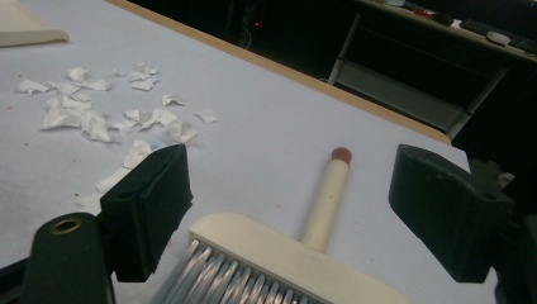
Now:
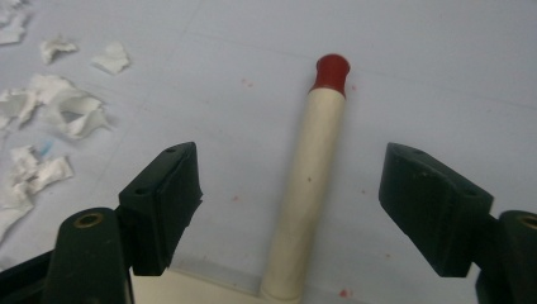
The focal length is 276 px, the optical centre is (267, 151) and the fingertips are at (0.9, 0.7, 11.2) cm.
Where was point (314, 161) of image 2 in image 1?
[333, 191]
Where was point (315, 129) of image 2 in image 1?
[334, 177]
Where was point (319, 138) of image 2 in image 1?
[336, 181]
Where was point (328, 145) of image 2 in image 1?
[340, 186]
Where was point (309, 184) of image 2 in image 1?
[331, 199]
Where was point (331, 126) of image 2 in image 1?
[342, 177]
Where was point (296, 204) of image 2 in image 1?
[323, 208]
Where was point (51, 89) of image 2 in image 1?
[167, 117]
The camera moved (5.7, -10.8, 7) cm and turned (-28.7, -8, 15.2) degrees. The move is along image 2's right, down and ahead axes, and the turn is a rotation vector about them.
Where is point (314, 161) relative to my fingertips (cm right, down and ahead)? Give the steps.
Match in image 1: (333, 191)
Lens distortion: small
Corrected for the turn = (333, 191) rotated by (28.7, 8, -15.2) degrees = (372, 20)
Parallax in y = 20 - 161 = -141 px
Pixels from centre = 20 - 151 = -131 px
Depth = (focal length · move down - pixels from centre · move ahead) / parallax = (276 · (-10.8) - (-131) · 7) / (-141) = (-2980.8 - (-917)) / (-141) = -2063.8 / (-141) = 14.6 cm
Right of the camera = (x - centre x) · depth / focal length = (314 - 267) · 14.6 / 276 = 2.5 cm
Down from the camera = (y - centre y) · depth / focal length = (161 - 151) · 14.6 / 276 = 0.5 cm
From the fingertips = (right, down, depth) - fingertips = (2.5, 0.5, 14.6) - (0.9, 0.7, 11.2) = (1.6, -0.2, 3.4) cm
Would the fingertips close on that exact spot? no
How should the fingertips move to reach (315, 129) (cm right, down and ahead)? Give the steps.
Match in image 1: (334, 177)
Lens distortion: small
Corrected for the turn = (334, 177) rotated by (28.7, 8, -15.2) degrees = (371, 3)
Parallax in y = 3 - 129 = -126 px
Pixels from centre = 3 - 151 = -148 px
Depth = (focal length · move down - pixels from centre · move ahead) / parallax = (276 · (-10.8) - (-148) · 7) / (-126) = (-2980.8 - (-1036)) / (-126) = -1944.8 / (-126) = 15.4 cm
Right of the camera = (x - centre x) · depth / focal length = (315 - 267) · 15.4 / 276 = 2.7 cm
Down from the camera = (y - centre y) · depth / focal length = (129 - 151) · 15.4 / 276 = -1.2 cm
From the fingertips = (right, down, depth) - fingertips = (2.7, -1.2, 15.4) - (0.9, 0.7, 11.2) = (1.8, -1.9, 4.2) cm
Would the fingertips close on that exact spot? no
